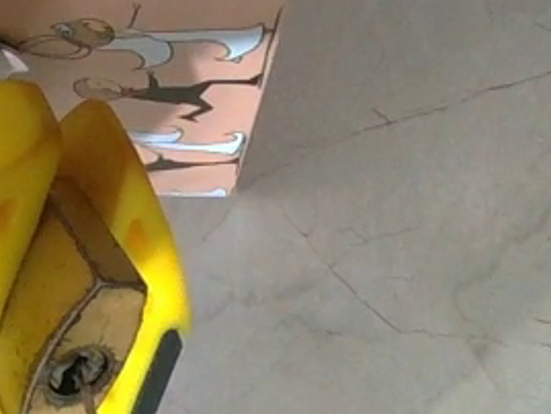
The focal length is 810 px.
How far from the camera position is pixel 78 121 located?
0.110 metres

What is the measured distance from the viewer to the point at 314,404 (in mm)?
212

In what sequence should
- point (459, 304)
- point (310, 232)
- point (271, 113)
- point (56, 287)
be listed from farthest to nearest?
point (271, 113), point (310, 232), point (459, 304), point (56, 287)

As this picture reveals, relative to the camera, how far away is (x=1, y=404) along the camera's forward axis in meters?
0.107

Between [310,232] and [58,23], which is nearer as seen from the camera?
[58,23]

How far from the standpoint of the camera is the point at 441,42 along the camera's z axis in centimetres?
19.4

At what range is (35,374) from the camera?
98 mm

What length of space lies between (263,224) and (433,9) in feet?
0.259

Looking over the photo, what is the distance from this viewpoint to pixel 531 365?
162 millimetres

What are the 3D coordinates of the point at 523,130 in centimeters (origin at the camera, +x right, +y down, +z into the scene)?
(4.8, -1.5, 17.2)

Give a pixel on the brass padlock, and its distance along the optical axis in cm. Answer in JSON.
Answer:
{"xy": [85, 310], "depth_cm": 9.5}

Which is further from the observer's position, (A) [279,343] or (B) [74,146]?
(A) [279,343]

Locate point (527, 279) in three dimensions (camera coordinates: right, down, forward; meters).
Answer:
(0.048, 0.014, 0.165)

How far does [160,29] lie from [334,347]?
0.104 metres

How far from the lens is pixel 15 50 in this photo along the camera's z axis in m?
0.137

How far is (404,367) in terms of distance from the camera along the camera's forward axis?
188 millimetres

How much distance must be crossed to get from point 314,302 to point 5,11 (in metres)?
0.122

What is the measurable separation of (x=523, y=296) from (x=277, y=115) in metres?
0.104
